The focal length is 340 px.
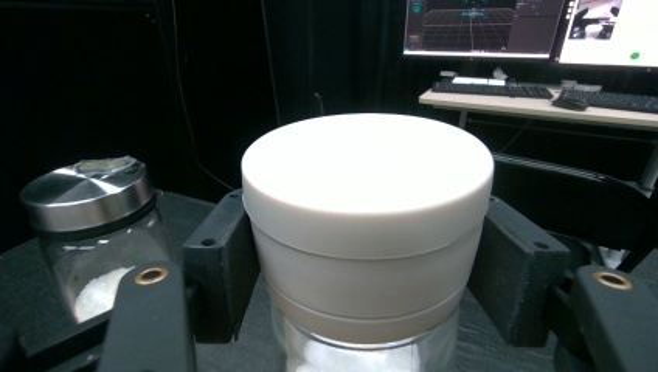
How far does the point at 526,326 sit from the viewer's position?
74 mm

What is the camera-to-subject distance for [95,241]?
0.542ft

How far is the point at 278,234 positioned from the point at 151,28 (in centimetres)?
139.6

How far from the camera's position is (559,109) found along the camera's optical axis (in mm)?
1332

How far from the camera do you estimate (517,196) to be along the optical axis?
692 mm

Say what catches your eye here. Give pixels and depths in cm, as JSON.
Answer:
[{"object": "silver-lidded jar", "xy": [89, 233], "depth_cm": 16.3}, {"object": "white-lidded jar", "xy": [368, 233], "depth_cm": 6.2}]

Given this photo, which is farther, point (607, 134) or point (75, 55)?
point (607, 134)

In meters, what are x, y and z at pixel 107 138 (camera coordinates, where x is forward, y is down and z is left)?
(1.136, -0.160, 0.748)

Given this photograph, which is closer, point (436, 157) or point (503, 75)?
point (436, 157)

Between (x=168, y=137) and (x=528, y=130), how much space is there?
1.861 metres

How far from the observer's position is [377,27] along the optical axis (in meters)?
2.193

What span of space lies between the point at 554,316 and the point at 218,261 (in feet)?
0.232

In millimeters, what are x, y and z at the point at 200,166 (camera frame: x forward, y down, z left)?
(1332, -76, 504)

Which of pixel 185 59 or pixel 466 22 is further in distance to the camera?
pixel 466 22

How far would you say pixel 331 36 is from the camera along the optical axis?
1.890 m

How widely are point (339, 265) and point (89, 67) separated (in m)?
1.301

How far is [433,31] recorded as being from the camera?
1840 mm

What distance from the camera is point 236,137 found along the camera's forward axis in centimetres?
124.9
